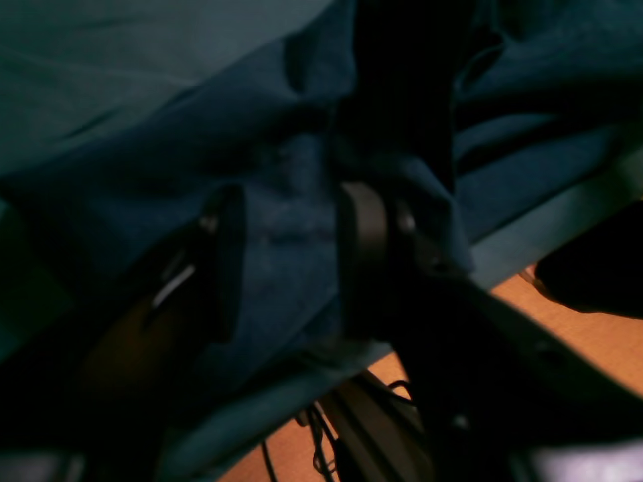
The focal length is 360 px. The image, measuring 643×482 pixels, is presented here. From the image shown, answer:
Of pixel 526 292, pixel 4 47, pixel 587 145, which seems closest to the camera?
pixel 4 47

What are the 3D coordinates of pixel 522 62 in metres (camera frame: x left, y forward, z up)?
(-0.108, 0.201, 0.096)

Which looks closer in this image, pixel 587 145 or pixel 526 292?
pixel 587 145

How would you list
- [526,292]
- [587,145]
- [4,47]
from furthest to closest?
[526,292], [587,145], [4,47]

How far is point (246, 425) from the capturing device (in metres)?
0.189

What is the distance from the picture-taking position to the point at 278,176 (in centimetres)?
17.2

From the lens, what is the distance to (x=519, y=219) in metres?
0.227

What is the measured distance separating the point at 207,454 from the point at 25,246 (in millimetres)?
138

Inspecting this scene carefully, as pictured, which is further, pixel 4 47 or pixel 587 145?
pixel 587 145

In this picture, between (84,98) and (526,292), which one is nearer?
(84,98)

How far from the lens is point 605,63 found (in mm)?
202

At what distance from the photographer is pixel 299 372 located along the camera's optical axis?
195 mm

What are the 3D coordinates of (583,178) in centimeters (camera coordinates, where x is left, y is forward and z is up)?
(-16.4, 23.6, 3.9)

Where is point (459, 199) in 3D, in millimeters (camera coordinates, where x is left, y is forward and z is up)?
(-79, 214, 24)

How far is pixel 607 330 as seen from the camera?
112.1 cm

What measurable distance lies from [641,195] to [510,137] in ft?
0.371

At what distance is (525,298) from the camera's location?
1070 millimetres

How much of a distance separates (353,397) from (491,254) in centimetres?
17.3

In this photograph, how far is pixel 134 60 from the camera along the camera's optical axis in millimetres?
179

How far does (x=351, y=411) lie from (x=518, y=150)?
0.754ft

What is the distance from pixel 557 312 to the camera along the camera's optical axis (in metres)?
1.088

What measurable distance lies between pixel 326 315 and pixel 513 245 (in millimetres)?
125

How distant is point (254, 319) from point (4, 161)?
143 millimetres
